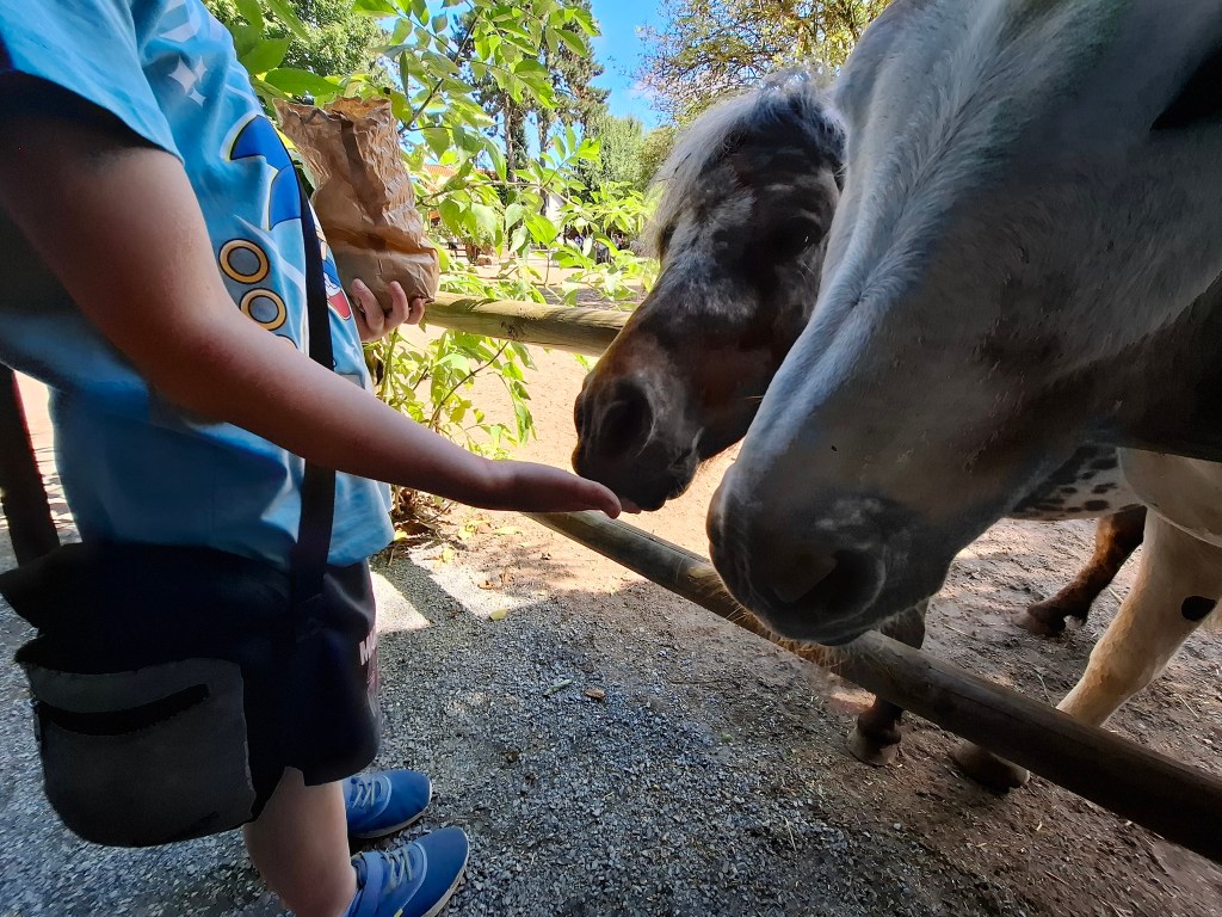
What's the spatial distance between the brown paper bag near column 364, row 195 and the blue sneaker near column 386, row 801? Tell me briefly.
Around 915 mm, point to point.
What's the spatial distance between the black shoulder strap near column 315, row 477 and the pocket on bag near column 146, row 751? Tell me briefly.
Around 262 mm, point to point.
What's the camera's distance to the black shoulder strap near column 315, row 477? Tell me briefly.
I'd say 662 mm.
Please check if the pocket on bag near column 146, row 751's width goes beyond 100 mm. (yes/no)
Yes.
Can you tell how far the pocket on bag near column 146, row 751 is from the camera? Tell me briefly.
It's 613 mm away.
